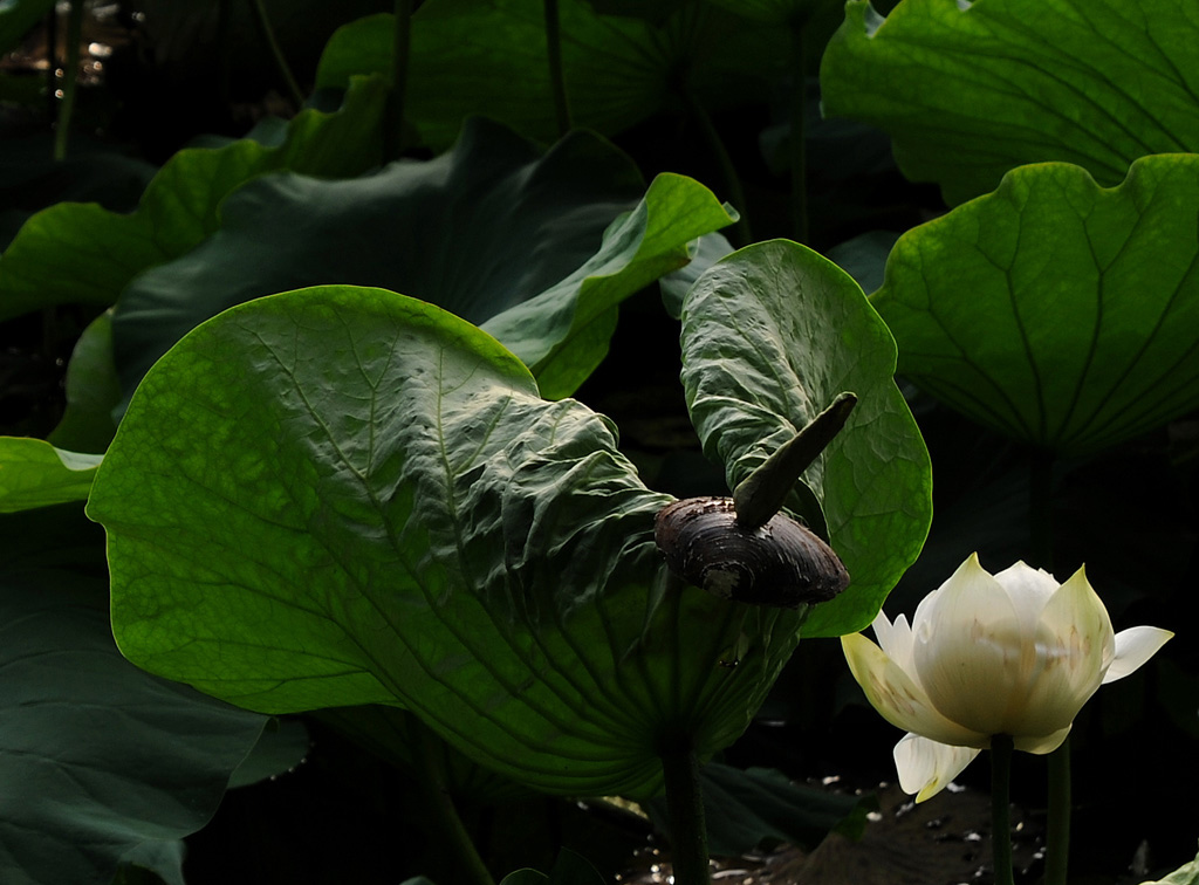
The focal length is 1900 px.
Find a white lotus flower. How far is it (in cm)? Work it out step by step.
Pixel: (991, 667)
Edges: (876, 707), (1167, 631)
Apparent size = √((1167 − 876)² + (707 − 631)²) = 301 px
Physical size ≈ 17.3 cm
Depth = focal length × physical size ÷ apparent size = 1900 × 17.3 ÷ 301 = 109.2 cm
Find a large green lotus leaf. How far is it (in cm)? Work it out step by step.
Pixel: (413, 546)
Edges: (127, 416), (759, 699)
Apparent size = √((759 − 127)² + (699 − 416)²) = 692 px
Physical size ≈ 41.0 cm
Depth = focal length × physical size ÷ apparent size = 1900 × 41.0 ÷ 692 = 112.6 cm
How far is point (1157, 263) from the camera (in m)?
1.526
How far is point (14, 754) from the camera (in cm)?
131.4
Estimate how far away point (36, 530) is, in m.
1.613
